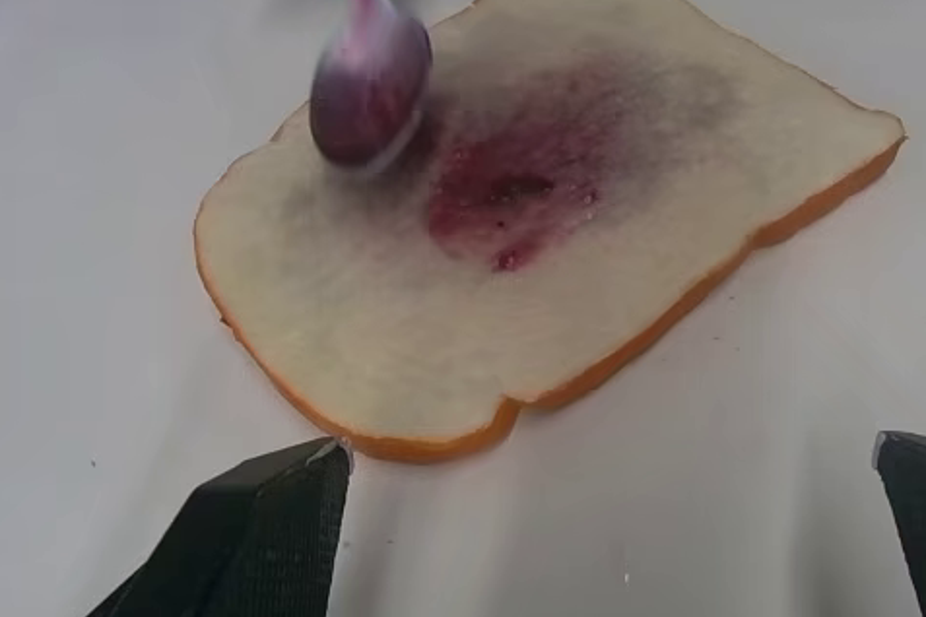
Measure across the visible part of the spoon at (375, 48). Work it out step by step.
Real span ≈ 2.3 cm
Edge pixels: (330, 41), (431, 57)
Span in pixels = √((431 - 330)² + (57 - 41)²) = 102 px
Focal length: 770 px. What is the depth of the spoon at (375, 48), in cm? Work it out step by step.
Depth = focal length × real span / span in pixels = 770 × 2.3 / 102 = 17.4 cm
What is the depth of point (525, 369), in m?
0.14
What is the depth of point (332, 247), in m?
0.16
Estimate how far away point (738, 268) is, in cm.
15.6
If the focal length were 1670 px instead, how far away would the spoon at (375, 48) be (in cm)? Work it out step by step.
Depth = focal length × real span / span in pixels = 1670 × 2.3 / 102 = 37.7 cm
